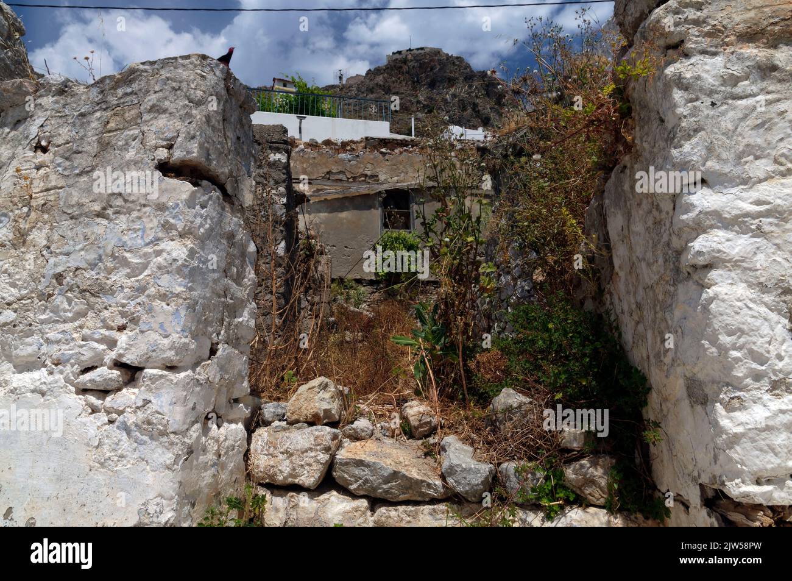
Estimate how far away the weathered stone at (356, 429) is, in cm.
360.2
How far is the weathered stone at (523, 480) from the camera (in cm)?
319.9
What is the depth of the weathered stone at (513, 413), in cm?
343.6
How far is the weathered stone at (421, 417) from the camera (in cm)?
369.5
